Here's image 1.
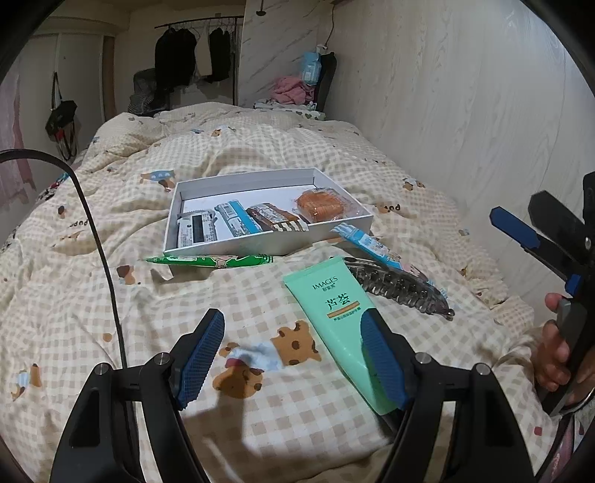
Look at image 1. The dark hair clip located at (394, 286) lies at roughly 181 mm from the camera.
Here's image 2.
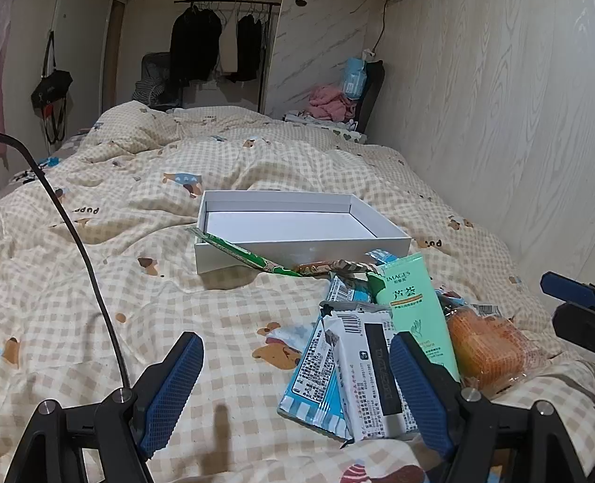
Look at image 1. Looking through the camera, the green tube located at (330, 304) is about 154 mm away.
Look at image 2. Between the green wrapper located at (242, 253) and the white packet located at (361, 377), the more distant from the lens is the green wrapper.
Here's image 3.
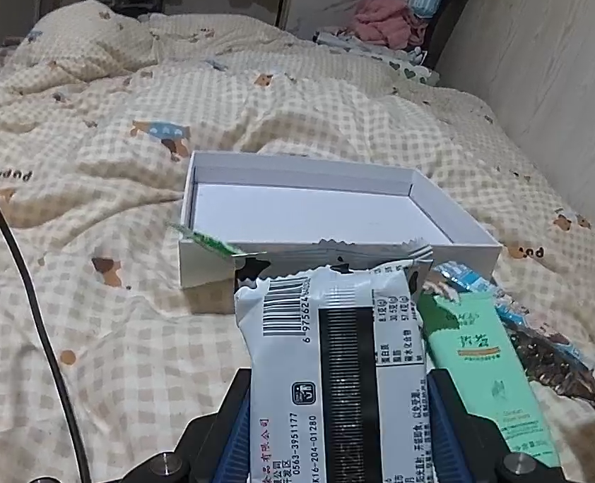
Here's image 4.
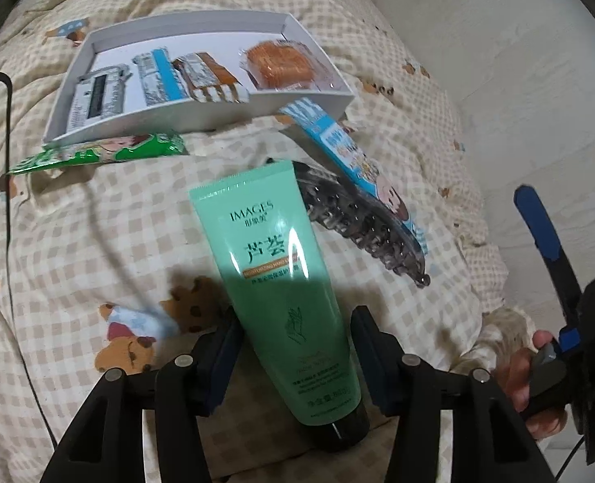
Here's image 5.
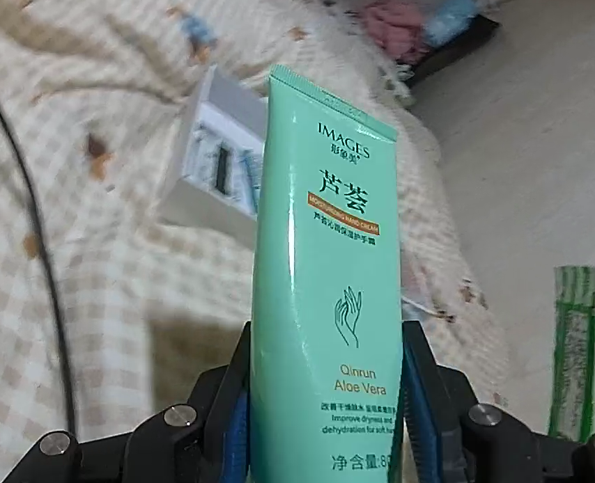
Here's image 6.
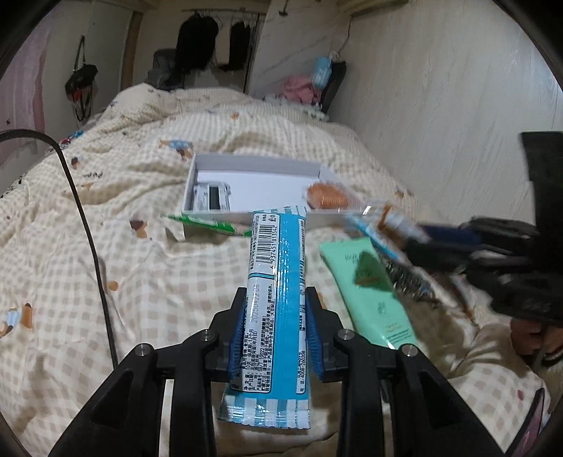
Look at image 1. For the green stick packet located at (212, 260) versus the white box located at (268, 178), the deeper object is the white box.
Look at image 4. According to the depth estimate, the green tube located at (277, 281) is 104 mm from the camera.
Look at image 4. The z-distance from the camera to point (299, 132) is 164 mm.
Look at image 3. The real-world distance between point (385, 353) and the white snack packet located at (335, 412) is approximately 20 mm.
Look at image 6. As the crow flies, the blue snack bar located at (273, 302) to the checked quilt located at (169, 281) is 94 mm.
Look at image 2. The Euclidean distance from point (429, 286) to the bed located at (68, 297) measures 309 mm.
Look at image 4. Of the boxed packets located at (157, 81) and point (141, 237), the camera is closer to point (141, 237).
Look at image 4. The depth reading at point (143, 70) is 166 mm.
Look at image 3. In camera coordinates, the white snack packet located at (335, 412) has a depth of 97 mm.
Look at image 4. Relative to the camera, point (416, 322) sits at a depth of 140 mm.
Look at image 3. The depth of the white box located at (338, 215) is 445 mm.
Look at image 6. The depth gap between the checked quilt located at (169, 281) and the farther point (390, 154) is 702 mm.
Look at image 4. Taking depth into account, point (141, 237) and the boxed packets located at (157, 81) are 165 mm apart.
